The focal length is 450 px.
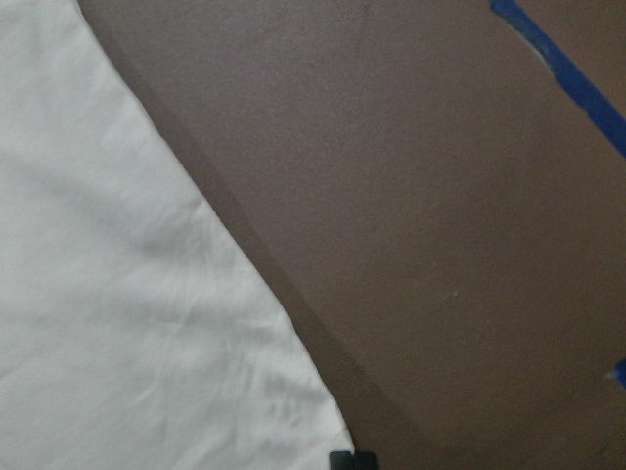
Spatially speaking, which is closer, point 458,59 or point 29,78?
point 458,59

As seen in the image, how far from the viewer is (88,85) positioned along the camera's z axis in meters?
0.21

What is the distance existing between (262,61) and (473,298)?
13.4cm

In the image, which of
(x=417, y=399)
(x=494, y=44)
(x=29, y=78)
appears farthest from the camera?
(x=29, y=78)

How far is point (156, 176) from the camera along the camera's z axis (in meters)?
0.19

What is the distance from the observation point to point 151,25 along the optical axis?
0.690 feet

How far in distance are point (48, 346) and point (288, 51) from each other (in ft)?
0.53

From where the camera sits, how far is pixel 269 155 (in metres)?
0.19

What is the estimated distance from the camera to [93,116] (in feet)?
0.67

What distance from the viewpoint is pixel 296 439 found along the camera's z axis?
16.9 cm

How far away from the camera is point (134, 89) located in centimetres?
20.5

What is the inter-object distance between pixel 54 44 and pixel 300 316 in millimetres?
173

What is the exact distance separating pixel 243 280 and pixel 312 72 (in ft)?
0.31

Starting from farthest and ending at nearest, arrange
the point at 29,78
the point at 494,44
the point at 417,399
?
the point at 29,78 → the point at 494,44 → the point at 417,399

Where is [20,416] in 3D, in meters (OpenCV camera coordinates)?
(-0.120, 0.075, 0.184)

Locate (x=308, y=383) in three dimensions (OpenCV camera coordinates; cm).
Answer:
(-0.2, 5.7, 17.1)

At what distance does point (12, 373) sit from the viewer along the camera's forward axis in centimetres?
18.7

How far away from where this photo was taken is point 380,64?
0.19 m

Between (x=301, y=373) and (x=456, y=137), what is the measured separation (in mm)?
112

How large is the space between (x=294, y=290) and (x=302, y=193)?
4.0 cm

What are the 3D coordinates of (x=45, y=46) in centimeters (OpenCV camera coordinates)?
(-12.8, -8.9, 21.4)

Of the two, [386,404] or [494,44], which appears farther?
[494,44]
